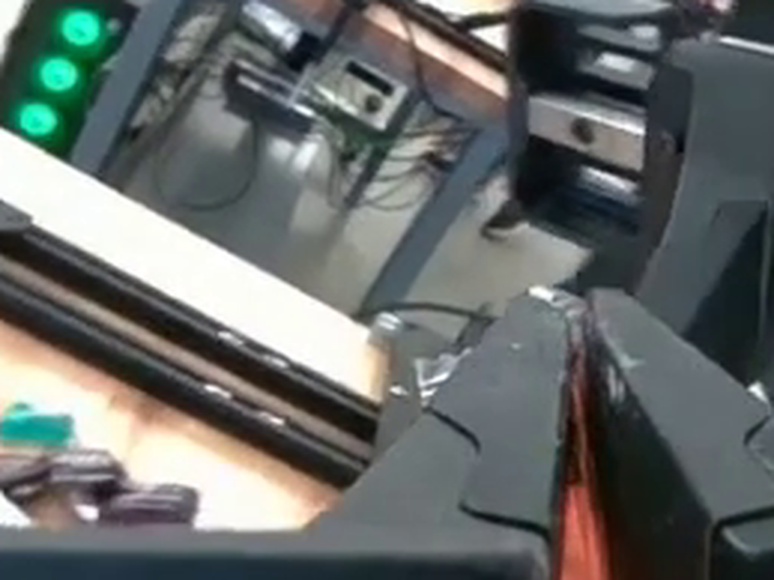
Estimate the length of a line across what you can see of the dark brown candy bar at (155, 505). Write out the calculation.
Real size ≈ 4.9 cm
Opposite edges: (103, 505), (198, 505)
Apparent size = 198 - 103 = 95 px
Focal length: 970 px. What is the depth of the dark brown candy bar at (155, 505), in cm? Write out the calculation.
Depth = focal length × real size / apparent size = 970 × 4.9 / 95 = 50.0 cm
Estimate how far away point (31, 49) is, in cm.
205.5
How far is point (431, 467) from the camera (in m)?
0.066
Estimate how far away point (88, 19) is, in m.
2.007
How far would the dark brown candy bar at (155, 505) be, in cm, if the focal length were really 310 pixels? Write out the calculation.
Depth = focal length × real size / apparent size = 310 × 4.9 / 95 = 16.0 cm
